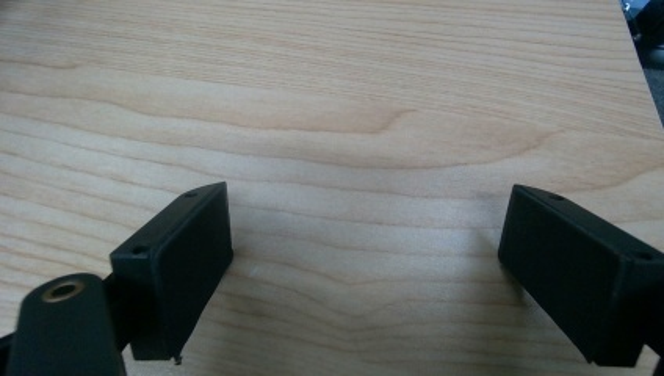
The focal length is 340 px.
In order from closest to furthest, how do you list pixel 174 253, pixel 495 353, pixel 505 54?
pixel 174 253
pixel 495 353
pixel 505 54

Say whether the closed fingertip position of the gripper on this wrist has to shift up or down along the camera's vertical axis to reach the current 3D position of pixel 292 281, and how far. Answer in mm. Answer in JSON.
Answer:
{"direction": "down", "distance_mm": 27}

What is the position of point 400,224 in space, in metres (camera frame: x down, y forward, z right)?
(0.014, 0.128, 0.026)

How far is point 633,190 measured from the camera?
0.431 feet

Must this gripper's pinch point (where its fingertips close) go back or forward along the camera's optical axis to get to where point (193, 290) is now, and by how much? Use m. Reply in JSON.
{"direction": "back", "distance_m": 0.035}

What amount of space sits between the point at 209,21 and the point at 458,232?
155 mm

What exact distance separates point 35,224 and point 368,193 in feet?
0.43

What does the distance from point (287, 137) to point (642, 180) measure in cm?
14.2

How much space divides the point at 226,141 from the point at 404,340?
10.2 cm

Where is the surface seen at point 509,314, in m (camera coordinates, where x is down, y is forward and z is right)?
(0.044, 0.117, 0.062)

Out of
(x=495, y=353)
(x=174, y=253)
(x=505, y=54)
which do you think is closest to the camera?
(x=174, y=253)

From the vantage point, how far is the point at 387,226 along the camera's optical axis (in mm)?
128

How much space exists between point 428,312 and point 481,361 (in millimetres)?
22

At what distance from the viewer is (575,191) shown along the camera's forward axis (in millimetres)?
127

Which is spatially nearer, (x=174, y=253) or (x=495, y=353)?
(x=174, y=253)

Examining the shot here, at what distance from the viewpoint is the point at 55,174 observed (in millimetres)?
138

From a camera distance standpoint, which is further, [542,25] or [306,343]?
[542,25]

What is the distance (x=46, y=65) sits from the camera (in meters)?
0.16

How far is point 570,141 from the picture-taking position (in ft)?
0.46

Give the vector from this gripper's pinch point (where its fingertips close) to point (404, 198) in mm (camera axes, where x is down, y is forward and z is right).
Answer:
(-2, 20, 20)

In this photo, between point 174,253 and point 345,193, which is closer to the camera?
point 174,253

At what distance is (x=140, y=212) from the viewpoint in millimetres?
119

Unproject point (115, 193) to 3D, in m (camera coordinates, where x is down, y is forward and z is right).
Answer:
(0.002, 0.135, -0.086)

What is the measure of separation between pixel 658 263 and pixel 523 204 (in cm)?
3.0

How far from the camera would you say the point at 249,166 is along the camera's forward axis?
138 mm

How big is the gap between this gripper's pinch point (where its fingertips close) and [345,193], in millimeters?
21

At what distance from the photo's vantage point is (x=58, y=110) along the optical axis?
5.90 inches
